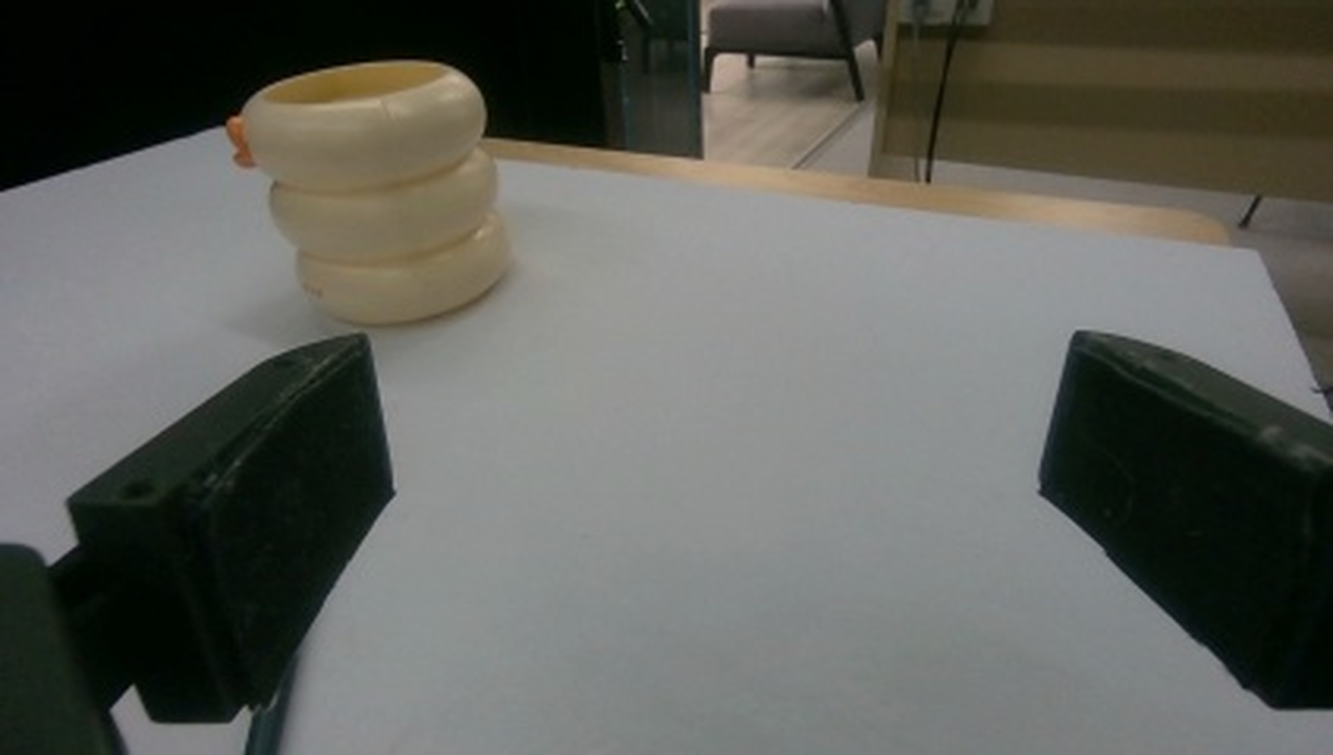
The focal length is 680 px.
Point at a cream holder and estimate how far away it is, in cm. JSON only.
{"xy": [359, 133], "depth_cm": 26.8}
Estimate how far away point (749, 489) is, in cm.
22.3
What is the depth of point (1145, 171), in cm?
126.6
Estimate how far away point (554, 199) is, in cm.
44.3
